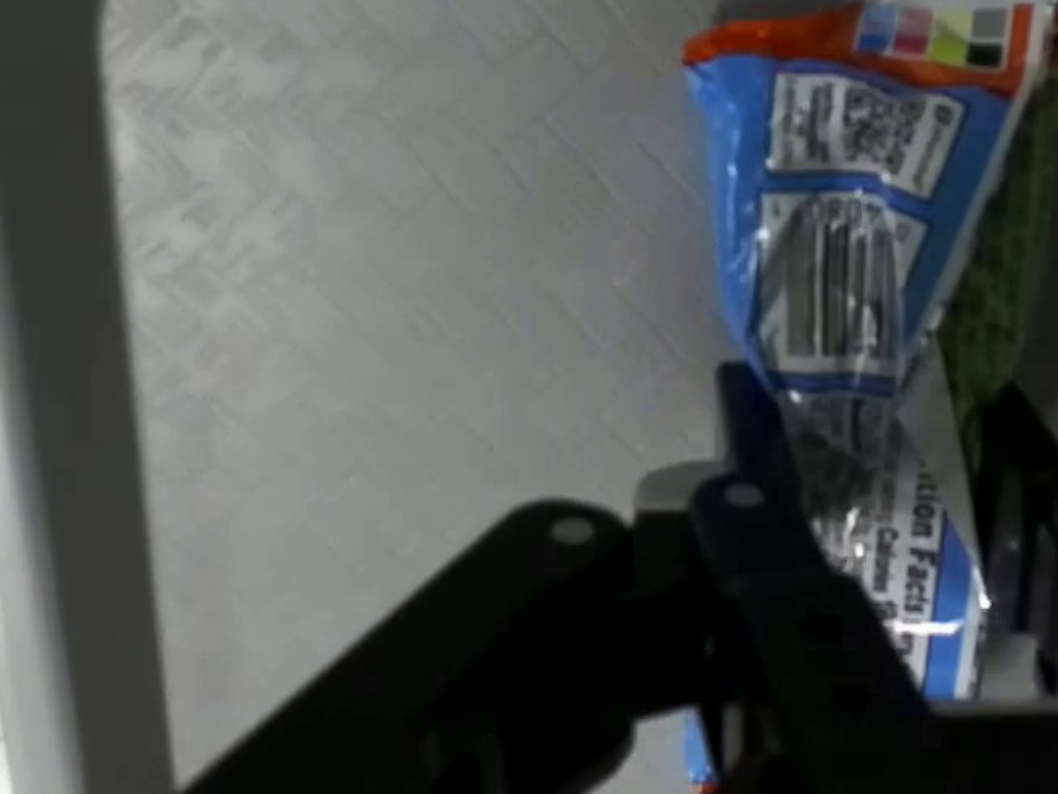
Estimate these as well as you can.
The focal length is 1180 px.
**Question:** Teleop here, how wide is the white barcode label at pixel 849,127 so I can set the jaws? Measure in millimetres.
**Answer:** 10

